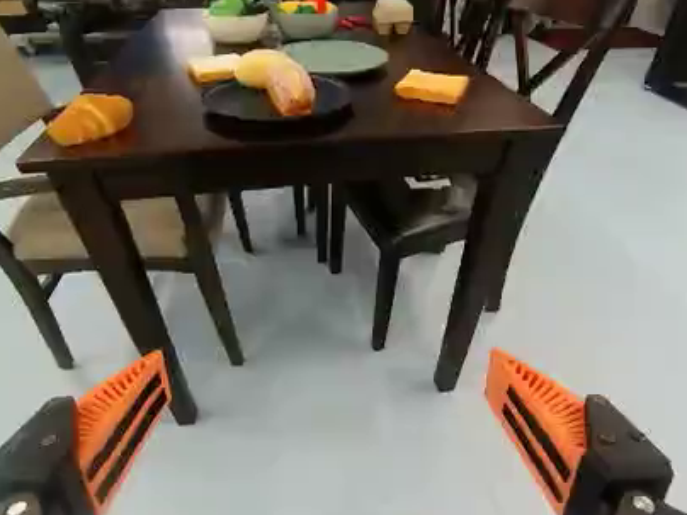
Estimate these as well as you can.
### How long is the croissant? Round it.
0.12 meters.

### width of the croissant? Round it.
0.07 meters.

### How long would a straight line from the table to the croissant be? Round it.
0.15 meters.

